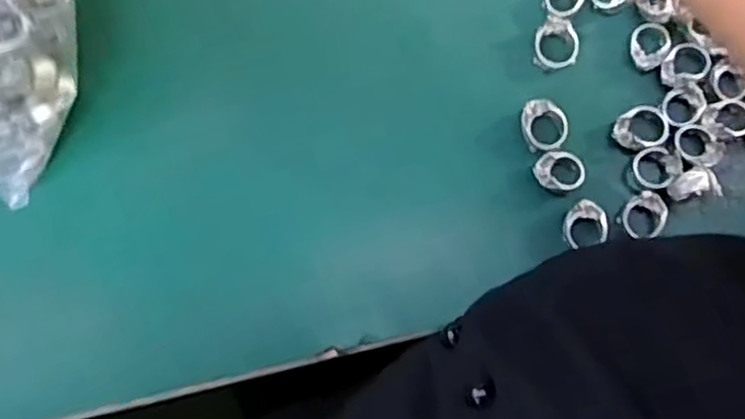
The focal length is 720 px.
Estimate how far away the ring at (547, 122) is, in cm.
42.9
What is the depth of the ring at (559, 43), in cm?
44.2
